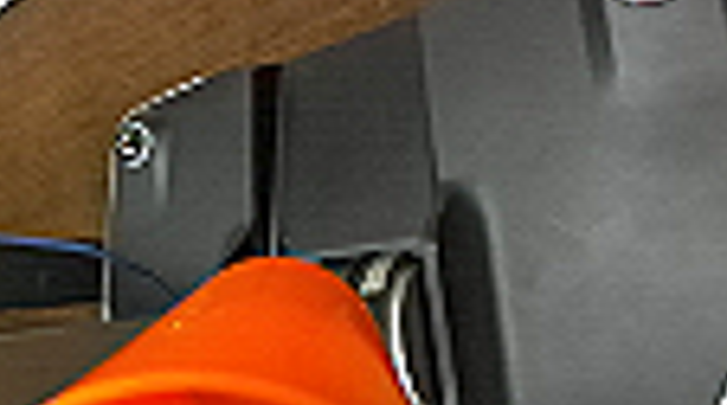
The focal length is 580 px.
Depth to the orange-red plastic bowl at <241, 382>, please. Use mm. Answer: Roughly 87 millimetres from the viewpoint.
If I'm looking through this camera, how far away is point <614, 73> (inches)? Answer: Depth: 17.2 inches.
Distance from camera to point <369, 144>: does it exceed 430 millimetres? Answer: yes
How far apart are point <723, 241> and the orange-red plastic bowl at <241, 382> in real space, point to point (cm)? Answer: 38.3 centimetres
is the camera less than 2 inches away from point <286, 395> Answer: no
